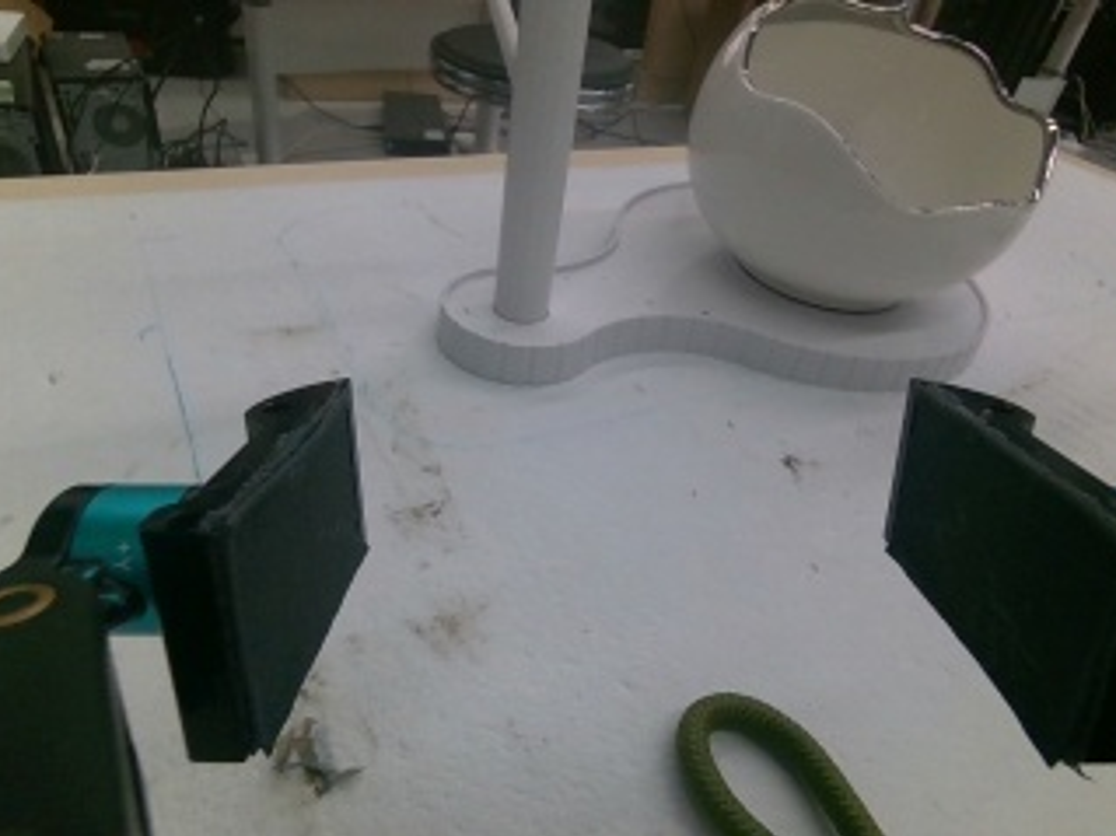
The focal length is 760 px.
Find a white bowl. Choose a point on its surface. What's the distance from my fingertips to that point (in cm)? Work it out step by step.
Where the fingertips would meet: pixel (629, 462), depth ≈ 11.2 cm
White bowl: pixel (855, 208), depth ≈ 25.5 cm
Ahead = object depth − fingertip depth = 25.5 − 11.2 = 14.3 cm
Right of the fingertips ≈ 9.0 cm
Down from the fingertips ≈ -7.7 cm
Straight-line distance = √(ahead² + right² + down²) = √(14.3² + 9.0² + (-7.7)²) = 18.6 cm
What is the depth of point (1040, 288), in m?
0.397
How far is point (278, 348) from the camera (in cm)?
25.6
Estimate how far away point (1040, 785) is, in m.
0.168
